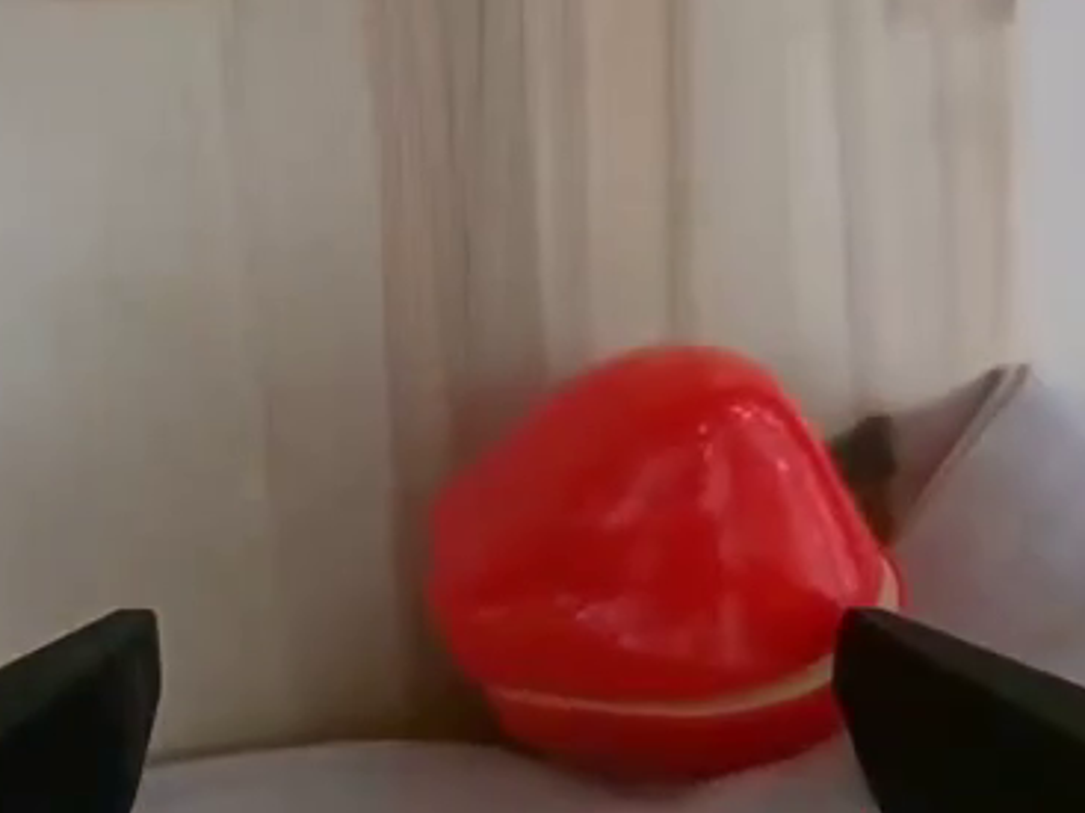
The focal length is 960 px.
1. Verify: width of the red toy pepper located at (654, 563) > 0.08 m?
no
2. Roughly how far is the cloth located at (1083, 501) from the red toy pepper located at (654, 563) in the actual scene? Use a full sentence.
The vector from the cloth located at (1083, 501) to the red toy pepper located at (654, 563) has a length of 4.0 in.
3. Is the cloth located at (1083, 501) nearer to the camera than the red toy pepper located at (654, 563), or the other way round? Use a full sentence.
For the red toy pepper located at (654, 563) versus the cloth located at (1083, 501), closer to the camera is the red toy pepper.
